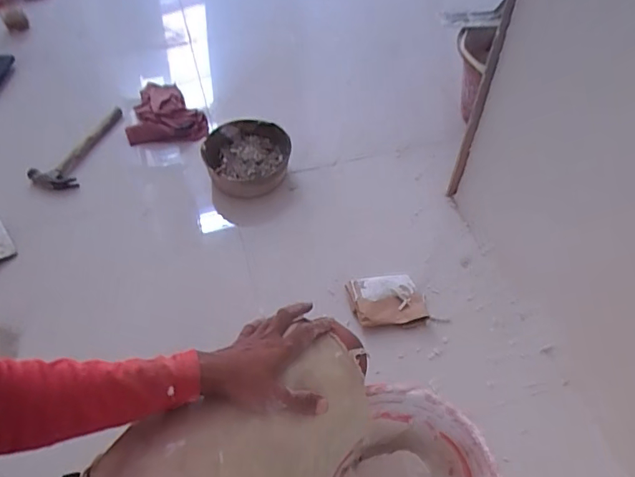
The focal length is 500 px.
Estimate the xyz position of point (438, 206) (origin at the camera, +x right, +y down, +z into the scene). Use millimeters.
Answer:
(261, -68, 1075)

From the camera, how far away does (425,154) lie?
1.141m

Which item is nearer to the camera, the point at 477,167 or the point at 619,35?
the point at 619,35

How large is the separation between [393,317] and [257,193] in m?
0.422

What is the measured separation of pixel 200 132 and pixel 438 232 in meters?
0.619

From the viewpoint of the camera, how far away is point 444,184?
1.062 m

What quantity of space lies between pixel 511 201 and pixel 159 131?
80.8cm

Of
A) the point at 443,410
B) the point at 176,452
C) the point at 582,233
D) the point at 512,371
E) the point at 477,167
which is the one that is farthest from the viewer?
the point at 477,167

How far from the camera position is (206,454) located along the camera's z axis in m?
0.479

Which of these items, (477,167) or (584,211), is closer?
(584,211)

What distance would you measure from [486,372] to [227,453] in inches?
19.86

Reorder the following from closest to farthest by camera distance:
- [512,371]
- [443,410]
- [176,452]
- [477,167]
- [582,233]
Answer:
[176,452] < [443,410] < [512,371] < [582,233] < [477,167]

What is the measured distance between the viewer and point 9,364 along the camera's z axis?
0.451 meters

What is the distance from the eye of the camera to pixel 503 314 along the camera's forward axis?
89.2 centimetres

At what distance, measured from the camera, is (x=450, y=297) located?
3.034ft

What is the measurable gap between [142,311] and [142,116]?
665mm

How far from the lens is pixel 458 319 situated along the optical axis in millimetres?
895

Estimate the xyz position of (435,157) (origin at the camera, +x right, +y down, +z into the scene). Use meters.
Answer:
(0.263, -0.182, 1.110)

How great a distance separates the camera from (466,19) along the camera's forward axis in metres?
1.164

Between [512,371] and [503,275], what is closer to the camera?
[512,371]

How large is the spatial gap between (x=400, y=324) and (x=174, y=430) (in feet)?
1.543

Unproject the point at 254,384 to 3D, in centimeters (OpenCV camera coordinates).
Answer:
(-6.4, 14.8, 50.4)

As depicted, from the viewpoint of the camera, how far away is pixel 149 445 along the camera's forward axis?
1.631 feet
